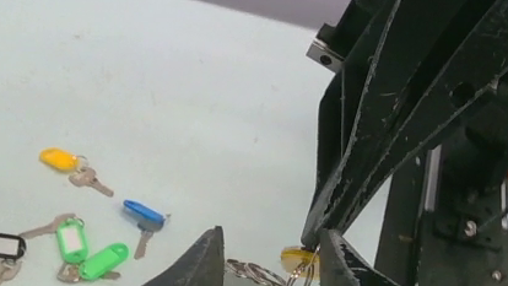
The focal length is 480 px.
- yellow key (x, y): x=296, y=257
